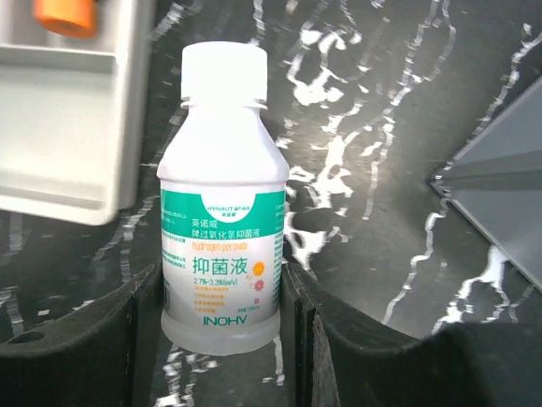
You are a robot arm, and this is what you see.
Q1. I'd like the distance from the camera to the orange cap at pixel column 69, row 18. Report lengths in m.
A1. Approximately 0.188 m.

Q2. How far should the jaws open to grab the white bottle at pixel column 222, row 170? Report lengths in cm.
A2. Probably around 4.1 cm.

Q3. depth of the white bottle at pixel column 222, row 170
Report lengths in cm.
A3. The depth is 11.0 cm.

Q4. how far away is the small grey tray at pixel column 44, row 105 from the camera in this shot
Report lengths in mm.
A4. That's 230 mm.

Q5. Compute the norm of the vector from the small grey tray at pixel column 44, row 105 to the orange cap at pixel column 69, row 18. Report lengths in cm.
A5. 6.3 cm or so.

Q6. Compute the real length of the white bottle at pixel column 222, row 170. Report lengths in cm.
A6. Best guess, 9.9 cm.

